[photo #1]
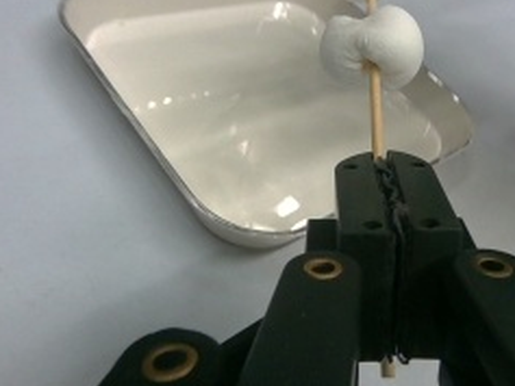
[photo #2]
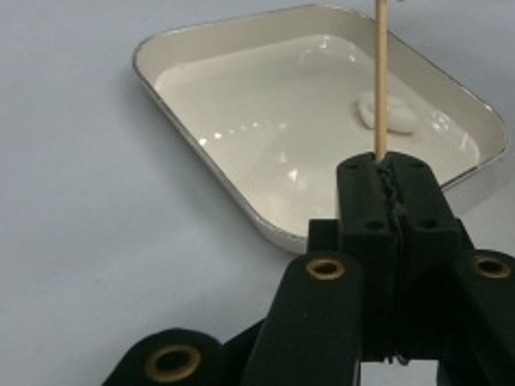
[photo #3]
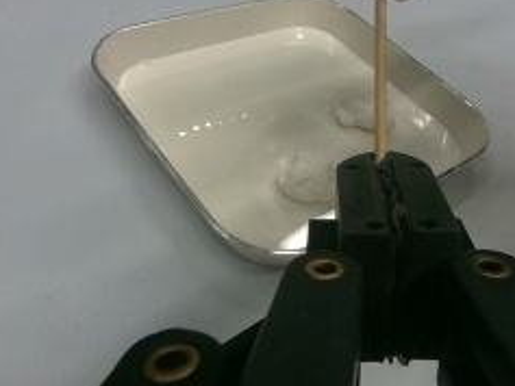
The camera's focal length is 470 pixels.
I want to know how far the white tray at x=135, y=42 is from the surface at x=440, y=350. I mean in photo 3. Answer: 20.8 cm
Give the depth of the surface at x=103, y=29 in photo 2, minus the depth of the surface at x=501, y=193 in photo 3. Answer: 5.9 cm
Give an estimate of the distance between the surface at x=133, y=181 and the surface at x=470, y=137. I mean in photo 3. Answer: 15.9 cm
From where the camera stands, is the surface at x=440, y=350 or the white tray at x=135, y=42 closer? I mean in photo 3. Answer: The surface at x=440, y=350
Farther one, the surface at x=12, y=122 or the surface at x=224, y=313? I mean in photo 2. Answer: The surface at x=12, y=122
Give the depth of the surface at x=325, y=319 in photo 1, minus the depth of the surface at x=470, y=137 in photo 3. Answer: -16.2 cm
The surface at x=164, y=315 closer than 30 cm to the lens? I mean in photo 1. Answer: Yes
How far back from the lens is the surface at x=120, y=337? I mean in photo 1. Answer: 14.3 cm
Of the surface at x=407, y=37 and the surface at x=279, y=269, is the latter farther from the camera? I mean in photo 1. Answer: Yes
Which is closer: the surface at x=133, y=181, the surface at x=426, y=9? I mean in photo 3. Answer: The surface at x=133, y=181
